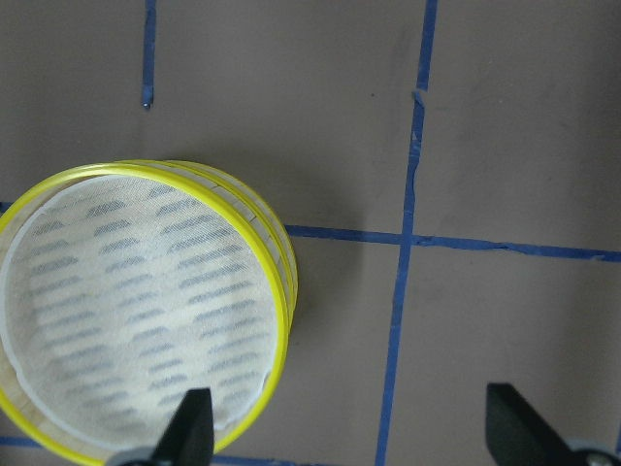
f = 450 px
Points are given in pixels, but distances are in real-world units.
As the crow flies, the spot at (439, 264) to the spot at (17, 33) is 43.2 cm.
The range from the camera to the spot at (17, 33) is 39.7 cm.
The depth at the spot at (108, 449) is 33.8 cm.
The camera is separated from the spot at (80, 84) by 40.2 cm.
